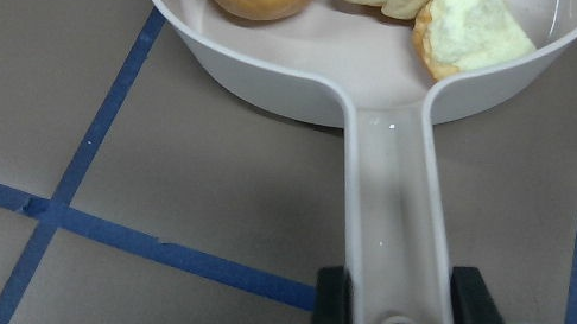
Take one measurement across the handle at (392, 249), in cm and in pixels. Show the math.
Real size ~ 2.5 cm
Edges: (347, 254), (445, 245)
Size in the image = sqrt((445 - 347)**2 + (254 - 245)**2) = 98 px
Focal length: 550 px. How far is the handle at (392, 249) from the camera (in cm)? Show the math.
Distance from the camera = focal length * real size / size in the image = 550 * 2.5 / 98 = 14.0 cm
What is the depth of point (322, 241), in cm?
25.2
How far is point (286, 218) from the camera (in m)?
0.257
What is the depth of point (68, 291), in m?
0.245
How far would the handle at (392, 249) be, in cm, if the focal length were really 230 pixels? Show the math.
Distance from the camera = focal length * real size / size in the image = 230 * 2.5 / 98 = 5.9 cm
